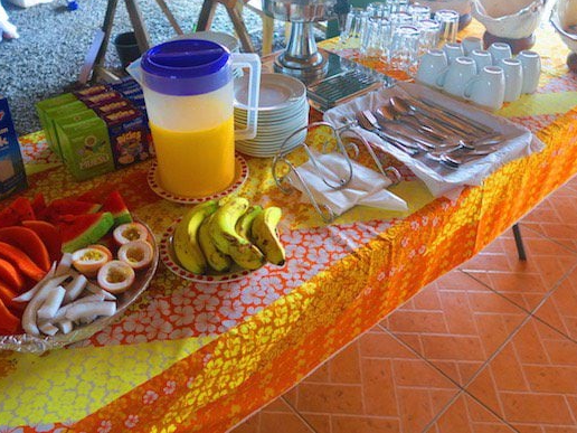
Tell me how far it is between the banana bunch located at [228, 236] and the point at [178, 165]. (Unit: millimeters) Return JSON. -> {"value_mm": 194}
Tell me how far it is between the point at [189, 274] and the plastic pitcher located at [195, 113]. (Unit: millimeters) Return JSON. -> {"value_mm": 248}
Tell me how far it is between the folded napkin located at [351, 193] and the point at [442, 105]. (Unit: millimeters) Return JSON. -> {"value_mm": 369}
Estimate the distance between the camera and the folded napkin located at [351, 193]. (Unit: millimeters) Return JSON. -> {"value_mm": 1212}
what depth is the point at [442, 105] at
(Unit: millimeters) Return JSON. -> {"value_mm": 1459}
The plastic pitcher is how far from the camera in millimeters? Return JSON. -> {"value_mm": 1109}
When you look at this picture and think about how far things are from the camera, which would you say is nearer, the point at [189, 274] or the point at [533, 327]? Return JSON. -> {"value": "point at [189, 274]"}
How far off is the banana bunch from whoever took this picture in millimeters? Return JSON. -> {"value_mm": 1024}
